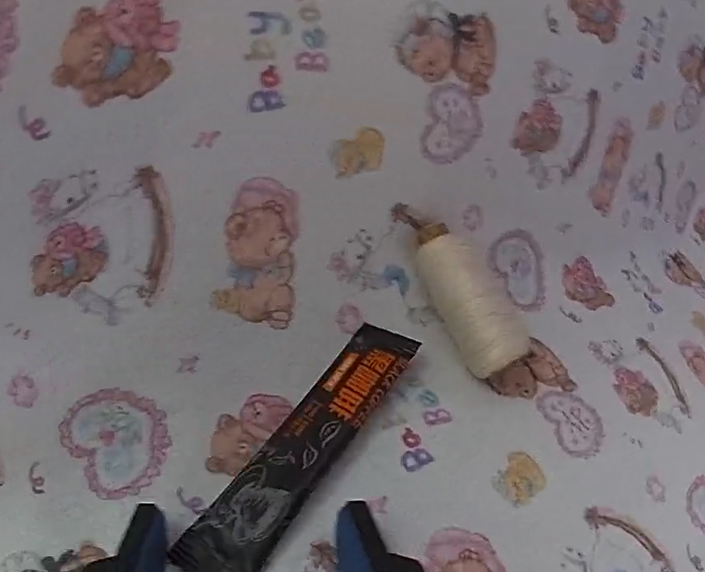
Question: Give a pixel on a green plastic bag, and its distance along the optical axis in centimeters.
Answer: Green plastic bag not found.

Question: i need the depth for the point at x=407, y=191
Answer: 17.0 centimeters.

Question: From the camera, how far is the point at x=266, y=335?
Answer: 16.0 centimeters.

